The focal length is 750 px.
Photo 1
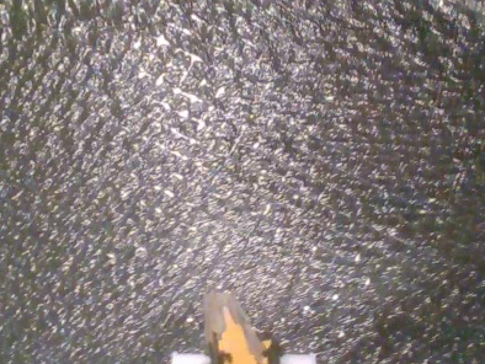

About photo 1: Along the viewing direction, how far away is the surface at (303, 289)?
I'd say 320mm.
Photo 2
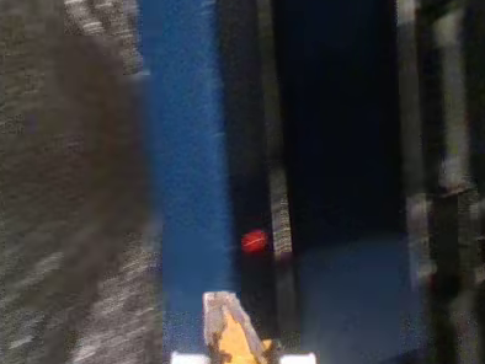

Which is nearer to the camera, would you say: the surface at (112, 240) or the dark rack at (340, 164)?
The surface at (112, 240) is closer.
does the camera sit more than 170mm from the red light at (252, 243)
yes
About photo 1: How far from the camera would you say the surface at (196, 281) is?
I'd estimate 322mm.
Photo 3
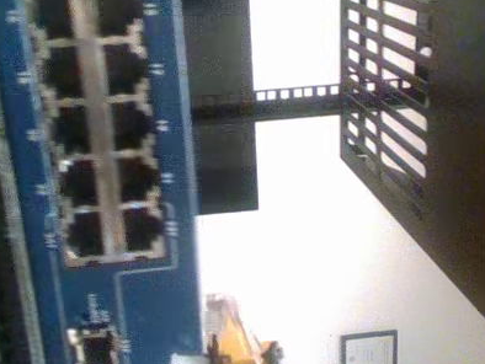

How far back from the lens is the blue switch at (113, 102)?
Estimated at 189mm.
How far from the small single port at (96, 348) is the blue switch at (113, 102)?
I get 69mm.
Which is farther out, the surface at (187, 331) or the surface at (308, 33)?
The surface at (308, 33) is the farther one.
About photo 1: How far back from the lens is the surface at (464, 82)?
The surface at (464, 82) sits about 347mm away.
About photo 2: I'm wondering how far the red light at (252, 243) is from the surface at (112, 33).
That's roughly 136mm.
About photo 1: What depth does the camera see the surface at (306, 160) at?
The camera is 338mm from the surface at (306, 160).
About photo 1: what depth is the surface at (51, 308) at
That's 320mm.
